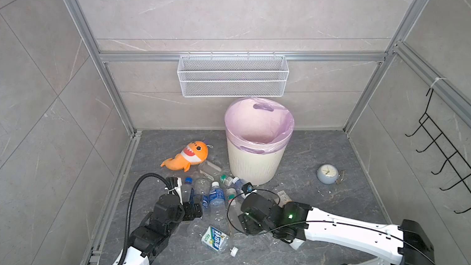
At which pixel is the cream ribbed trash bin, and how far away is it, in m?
(256, 168), 0.888 m
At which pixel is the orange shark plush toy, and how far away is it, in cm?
(195, 152), 102.1 cm
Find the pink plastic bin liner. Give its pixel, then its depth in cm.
(257, 125), 101.4 cm
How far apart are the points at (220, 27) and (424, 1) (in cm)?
70.8
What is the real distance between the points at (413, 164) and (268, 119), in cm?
57.2
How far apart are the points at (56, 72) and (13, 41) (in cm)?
14.2
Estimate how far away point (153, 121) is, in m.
1.22
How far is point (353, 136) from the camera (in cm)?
125.2
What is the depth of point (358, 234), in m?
0.46
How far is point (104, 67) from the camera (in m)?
0.95
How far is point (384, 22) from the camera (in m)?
0.85
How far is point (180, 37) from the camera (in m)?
0.89
